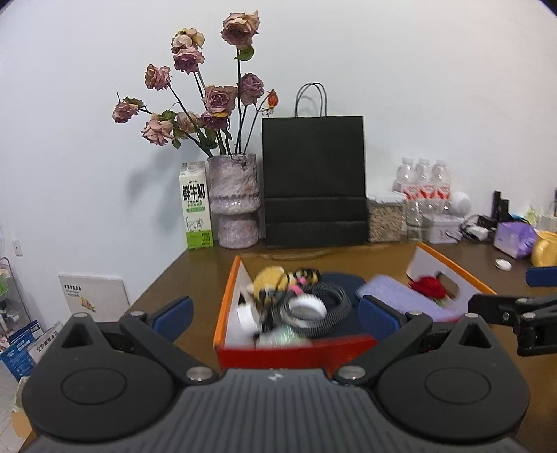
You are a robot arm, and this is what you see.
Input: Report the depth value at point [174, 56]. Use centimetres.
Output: around 41.4 centimetres
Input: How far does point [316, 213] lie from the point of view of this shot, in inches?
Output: around 25.3 inches
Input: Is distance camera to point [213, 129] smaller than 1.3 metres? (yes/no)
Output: yes
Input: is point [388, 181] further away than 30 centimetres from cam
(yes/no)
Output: yes
